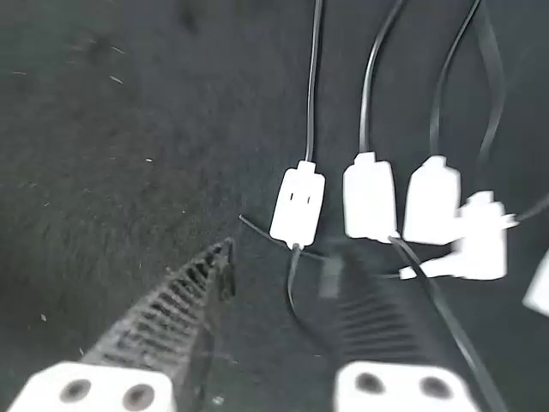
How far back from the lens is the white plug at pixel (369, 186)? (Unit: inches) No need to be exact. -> approx. 11 inches
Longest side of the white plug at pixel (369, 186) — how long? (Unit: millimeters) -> approx. 60 millimeters
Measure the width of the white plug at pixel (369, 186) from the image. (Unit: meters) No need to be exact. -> approx. 0.04 meters
